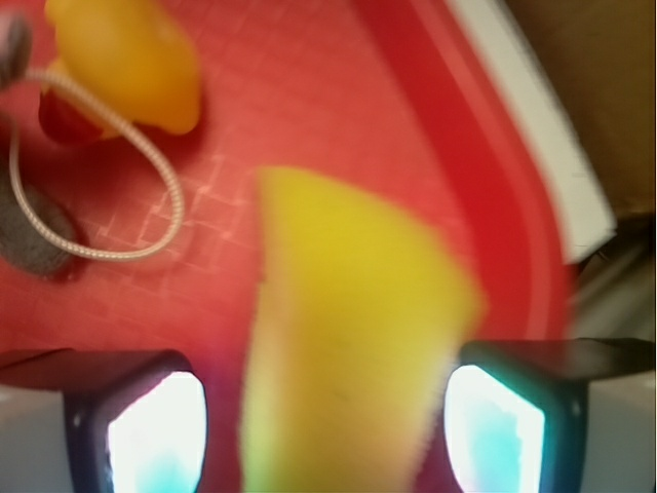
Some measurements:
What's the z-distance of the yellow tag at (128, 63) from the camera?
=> Estimated at 57 mm.
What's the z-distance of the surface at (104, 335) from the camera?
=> Estimated at 70 mm.
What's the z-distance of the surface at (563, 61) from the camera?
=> Estimated at 113 mm.
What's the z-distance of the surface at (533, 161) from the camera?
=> Estimated at 84 mm.
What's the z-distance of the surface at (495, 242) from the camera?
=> Estimated at 89 mm.
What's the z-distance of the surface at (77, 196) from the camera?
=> Estimated at 71 mm.
